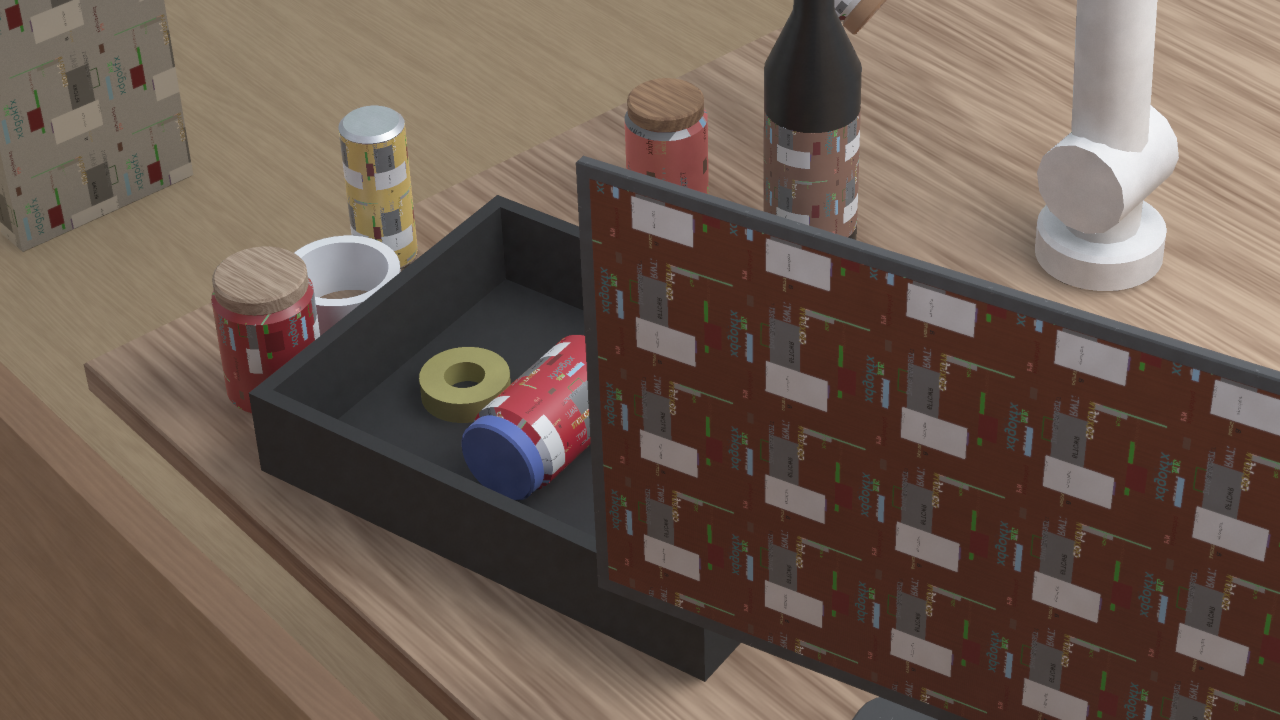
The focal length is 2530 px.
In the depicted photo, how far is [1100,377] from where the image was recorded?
1.324 metres

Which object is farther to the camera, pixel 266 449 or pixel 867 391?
pixel 266 449

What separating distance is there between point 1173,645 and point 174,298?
2.051m

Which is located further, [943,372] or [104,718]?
[943,372]

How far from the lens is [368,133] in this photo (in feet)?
6.587

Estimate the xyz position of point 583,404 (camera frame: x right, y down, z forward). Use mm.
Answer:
(-41, 33, 1852)

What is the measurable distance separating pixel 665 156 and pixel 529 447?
0.370 m

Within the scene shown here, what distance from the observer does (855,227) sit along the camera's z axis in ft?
6.721

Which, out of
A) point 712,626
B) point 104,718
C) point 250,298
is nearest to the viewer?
point 104,718

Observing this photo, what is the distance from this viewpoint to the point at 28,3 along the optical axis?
3144mm

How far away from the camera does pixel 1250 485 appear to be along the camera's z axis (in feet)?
4.307

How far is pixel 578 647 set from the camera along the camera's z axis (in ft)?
5.715

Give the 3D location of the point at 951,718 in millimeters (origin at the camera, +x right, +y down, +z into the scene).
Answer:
(189, 218, 1537)

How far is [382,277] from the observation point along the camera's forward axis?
204.6 centimetres

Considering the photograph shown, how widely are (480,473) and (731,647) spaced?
0.245 m

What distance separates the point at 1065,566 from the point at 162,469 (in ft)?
5.754

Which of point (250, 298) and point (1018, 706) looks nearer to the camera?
point (1018, 706)

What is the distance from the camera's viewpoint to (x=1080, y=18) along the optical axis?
1.930m

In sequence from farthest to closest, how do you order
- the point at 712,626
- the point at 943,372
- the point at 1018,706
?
the point at 712,626 → the point at 1018,706 → the point at 943,372

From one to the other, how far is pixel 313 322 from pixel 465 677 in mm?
339

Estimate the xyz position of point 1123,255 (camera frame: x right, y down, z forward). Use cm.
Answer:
(38.6, -8.3, 201.8)

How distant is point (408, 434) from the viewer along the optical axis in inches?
75.60

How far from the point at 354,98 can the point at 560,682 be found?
2.000 m
